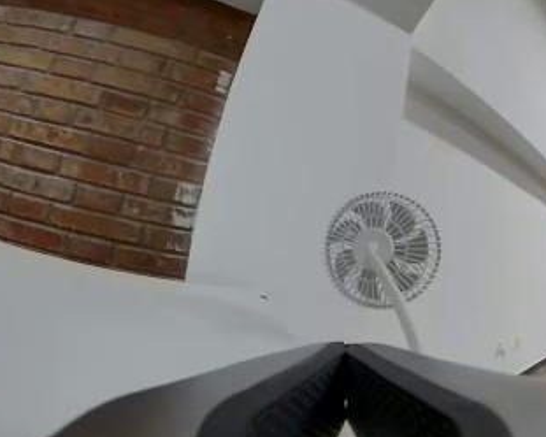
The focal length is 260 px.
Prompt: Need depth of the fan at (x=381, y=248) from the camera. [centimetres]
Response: 27.7 cm.

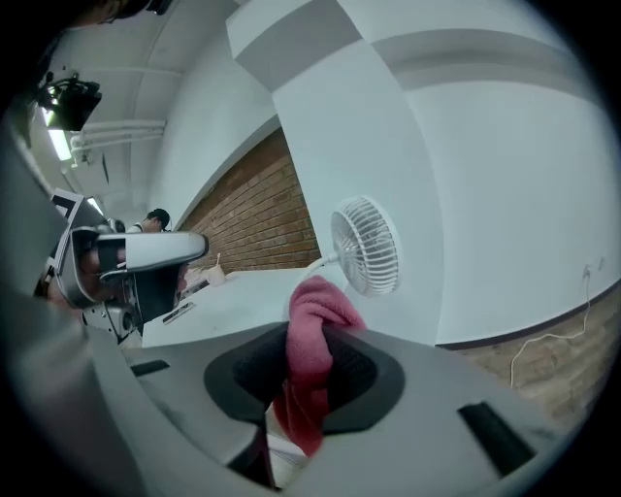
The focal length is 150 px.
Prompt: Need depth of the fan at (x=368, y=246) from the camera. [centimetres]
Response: 15.1 cm.

